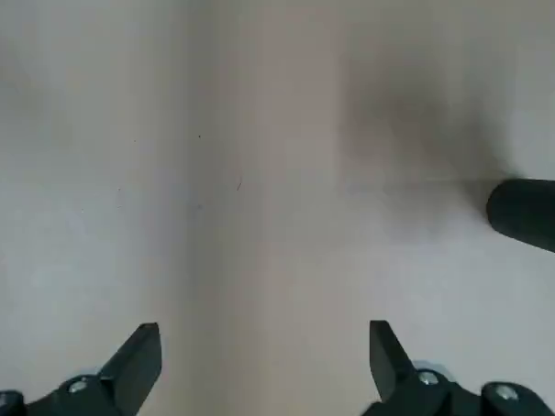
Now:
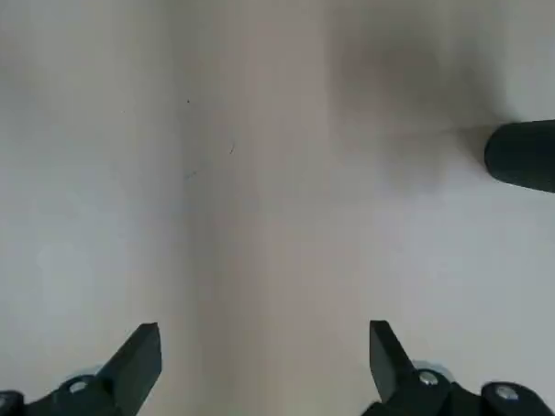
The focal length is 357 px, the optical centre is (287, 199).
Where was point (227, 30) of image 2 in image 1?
[243, 71]
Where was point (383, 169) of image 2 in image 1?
[387, 216]
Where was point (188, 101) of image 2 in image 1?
[199, 136]
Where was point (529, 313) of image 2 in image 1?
[527, 370]
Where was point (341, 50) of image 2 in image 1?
[352, 98]
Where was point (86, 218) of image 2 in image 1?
[85, 244]
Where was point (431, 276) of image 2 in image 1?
[429, 325]
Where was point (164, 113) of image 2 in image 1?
[174, 146]
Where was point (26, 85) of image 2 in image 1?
[40, 110]
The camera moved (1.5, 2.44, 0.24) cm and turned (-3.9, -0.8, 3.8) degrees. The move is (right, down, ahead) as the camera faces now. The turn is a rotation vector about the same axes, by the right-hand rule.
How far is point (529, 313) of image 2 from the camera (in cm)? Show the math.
Match in image 1: (527, 370)
Lens distortion: small
Corrected for the turn = (527, 370) rotated by (3.9, 0.8, -3.8) degrees = (537, 327)
Shift in y = 327 − 313 = 14 px
Pixels from centre = 327 − 199 = 128 px
Depth = (focal length × move down − pixels from centre × move ahead) / shift = (357 × 2.44 − 128 × 0.24) / 14 = (871.08 − 30.72) / 14 = 840.36 / 14 = 60.0 cm
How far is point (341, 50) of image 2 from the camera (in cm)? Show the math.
Match in image 1: (352, 98)
Lens distortion: small
Corrected for the turn = (352, 98) rotated by (3.9, 0.8, -3.8) degrees = (351, 67)
Shift in y = 67 − 50 = 17 px
Pixels from centre = 67 − 199 = -132 px
Depth = (focal length × move down − pixels from centre × move ahead) / shift = (357 × 2.44 − (-132) × 0.24) / 17 = (871.08 − (-31.68)) / 17 = 902.76 / 17 = 53.1 cm
